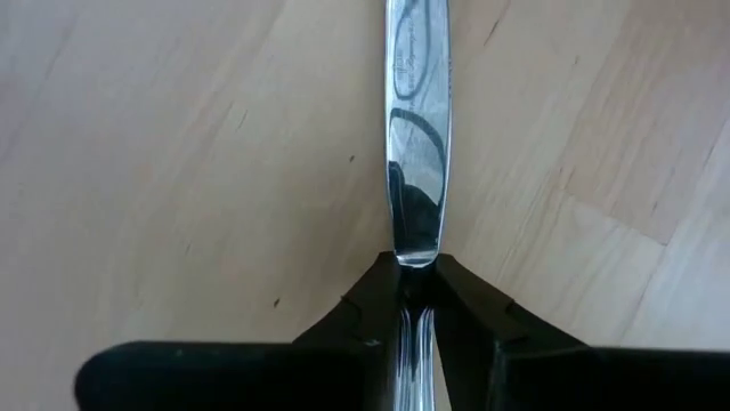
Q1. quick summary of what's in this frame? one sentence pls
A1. A black two-fingered gripper is holding a shiny metal table knife above a light wooden surface.

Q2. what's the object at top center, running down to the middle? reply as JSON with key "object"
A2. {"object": "table knife"}

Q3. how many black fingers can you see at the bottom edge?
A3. Two fingers

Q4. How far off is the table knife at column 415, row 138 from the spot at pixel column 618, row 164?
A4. The Euclidean distance from the spot at pixel column 618, row 164 to the table knife at column 415, row 138 measures 2.6 in.

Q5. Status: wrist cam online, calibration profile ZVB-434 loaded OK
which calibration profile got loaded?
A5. ZVB-434

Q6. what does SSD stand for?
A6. Solid-state drive

